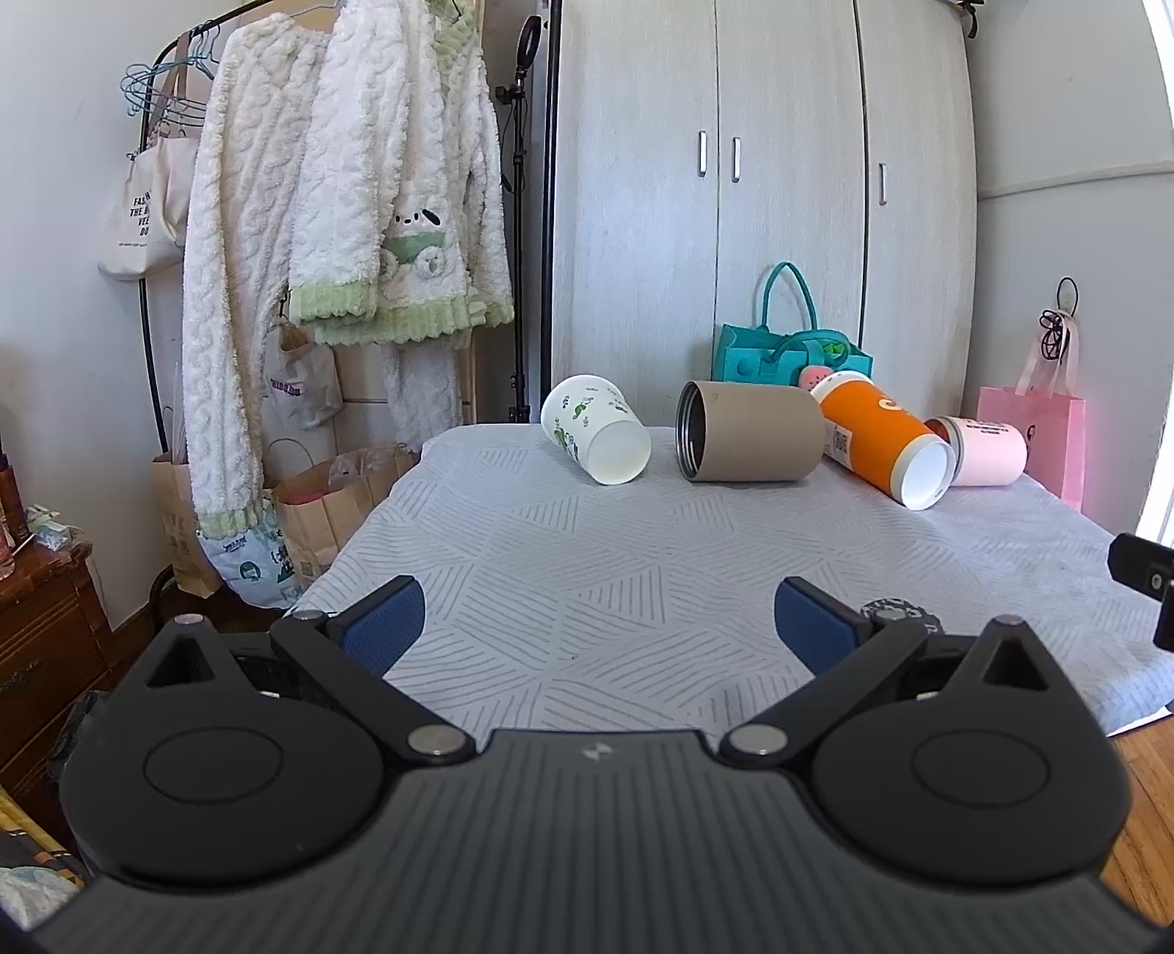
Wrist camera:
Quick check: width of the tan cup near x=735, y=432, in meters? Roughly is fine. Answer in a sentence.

Side to side, the width of the tan cup near x=735, y=432 is about 0.07m.

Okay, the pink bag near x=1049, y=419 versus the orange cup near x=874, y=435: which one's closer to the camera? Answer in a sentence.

Measured from the camera, the closer of the pink bag near x=1049, y=419 and the orange cup near x=874, y=435 is the orange cup.

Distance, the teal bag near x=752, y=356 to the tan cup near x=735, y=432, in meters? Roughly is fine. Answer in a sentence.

The distance from the teal bag near x=752, y=356 to the tan cup near x=735, y=432 is 0.59m.

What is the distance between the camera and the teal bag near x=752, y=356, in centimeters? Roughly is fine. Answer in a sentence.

The camera is separated from the teal bag near x=752, y=356 by 91cm.

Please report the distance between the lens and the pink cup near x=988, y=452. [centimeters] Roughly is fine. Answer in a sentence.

The pink cup near x=988, y=452 has a depth from the camera of 39cm.

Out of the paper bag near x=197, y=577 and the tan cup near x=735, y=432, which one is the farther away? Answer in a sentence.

Between the paper bag near x=197, y=577 and the tan cup near x=735, y=432, the one lying at greater depth is the paper bag.

